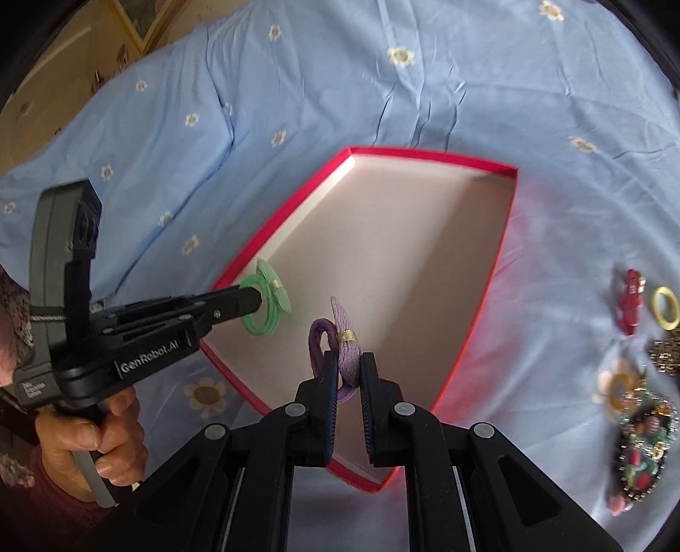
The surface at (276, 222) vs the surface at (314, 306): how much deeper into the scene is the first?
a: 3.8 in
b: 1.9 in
b
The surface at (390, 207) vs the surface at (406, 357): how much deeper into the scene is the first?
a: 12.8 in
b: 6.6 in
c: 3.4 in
c
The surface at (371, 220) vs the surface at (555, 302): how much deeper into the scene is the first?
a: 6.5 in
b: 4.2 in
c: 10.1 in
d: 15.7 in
b
